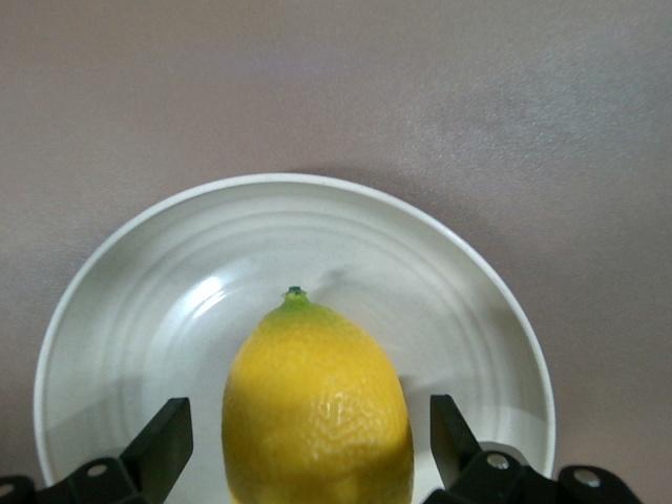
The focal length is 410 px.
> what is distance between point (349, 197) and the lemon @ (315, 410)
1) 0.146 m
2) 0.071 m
2) 0.071 m
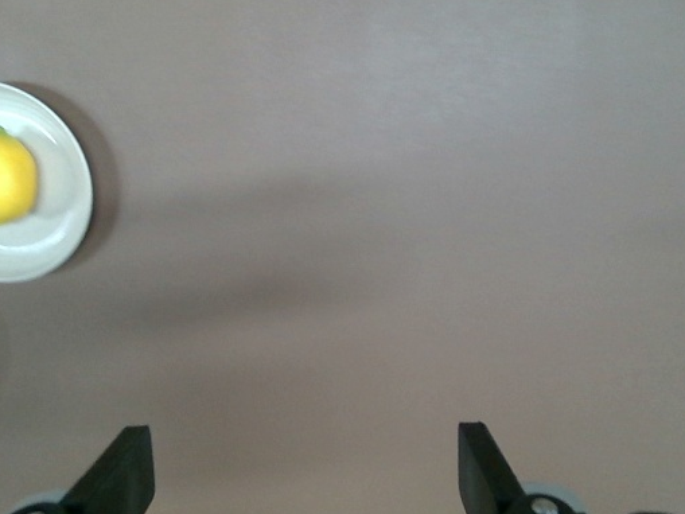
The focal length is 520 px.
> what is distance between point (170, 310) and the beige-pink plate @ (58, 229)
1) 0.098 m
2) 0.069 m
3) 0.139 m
3) 0.139 m
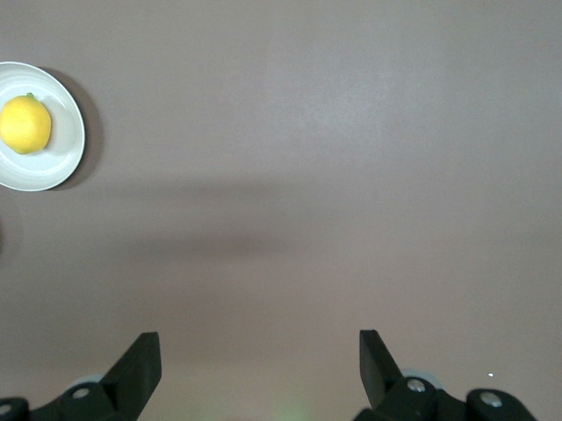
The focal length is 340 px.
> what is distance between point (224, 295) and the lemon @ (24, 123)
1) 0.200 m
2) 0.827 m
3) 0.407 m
3) 0.407 m
